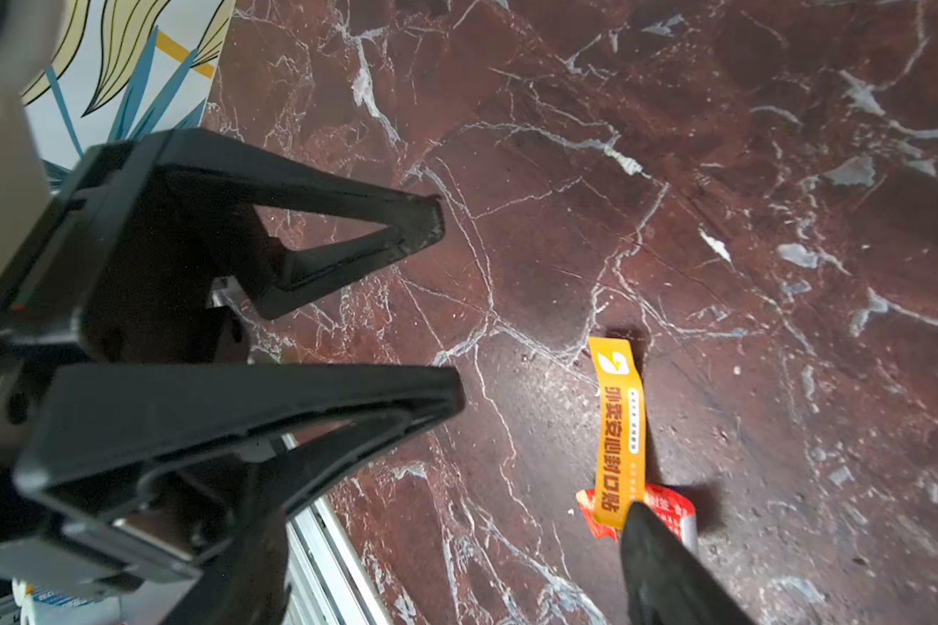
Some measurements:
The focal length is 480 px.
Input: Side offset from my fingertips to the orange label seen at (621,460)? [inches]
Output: Right: 3.0 inches.
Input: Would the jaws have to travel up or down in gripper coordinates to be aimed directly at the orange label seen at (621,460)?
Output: Down.
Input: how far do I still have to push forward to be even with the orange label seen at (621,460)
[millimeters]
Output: 92 millimeters.
